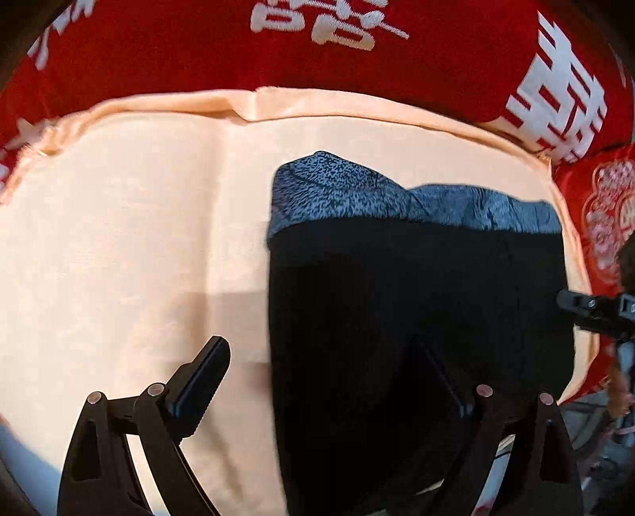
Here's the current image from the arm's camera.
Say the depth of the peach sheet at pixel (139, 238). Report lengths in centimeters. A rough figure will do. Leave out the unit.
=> 18
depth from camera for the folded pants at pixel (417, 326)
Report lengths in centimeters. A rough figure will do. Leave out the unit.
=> 11
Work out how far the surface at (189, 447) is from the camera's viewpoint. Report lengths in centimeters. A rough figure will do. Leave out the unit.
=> 15
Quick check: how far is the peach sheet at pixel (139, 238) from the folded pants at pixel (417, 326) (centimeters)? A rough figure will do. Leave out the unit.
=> 23
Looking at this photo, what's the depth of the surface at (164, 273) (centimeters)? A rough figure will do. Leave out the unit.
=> 18
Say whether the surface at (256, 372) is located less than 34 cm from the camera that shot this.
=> yes
